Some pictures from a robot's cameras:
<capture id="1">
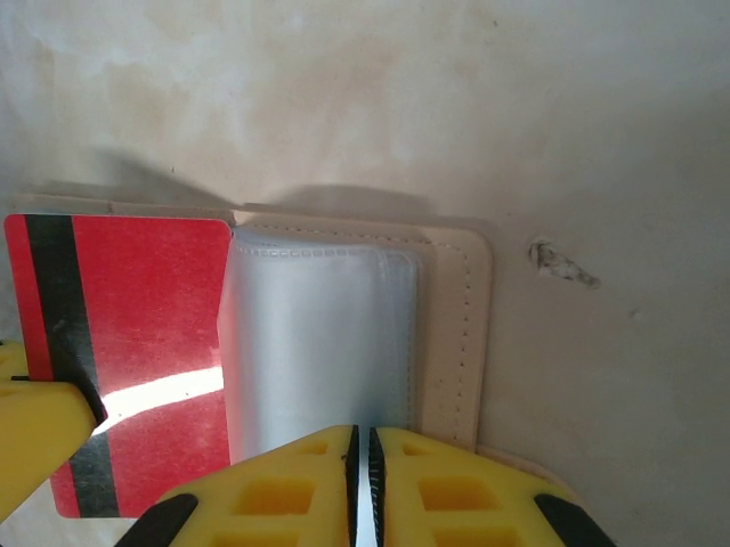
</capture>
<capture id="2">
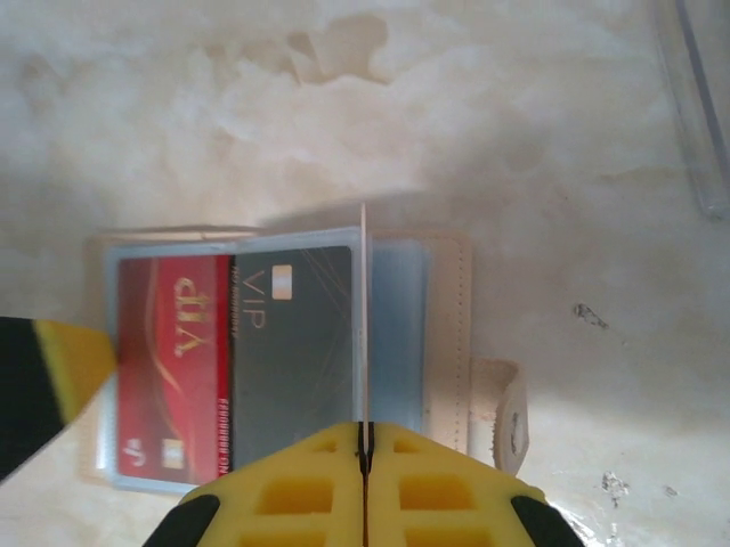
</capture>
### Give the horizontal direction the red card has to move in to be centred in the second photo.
right

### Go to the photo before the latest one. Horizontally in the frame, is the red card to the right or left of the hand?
left

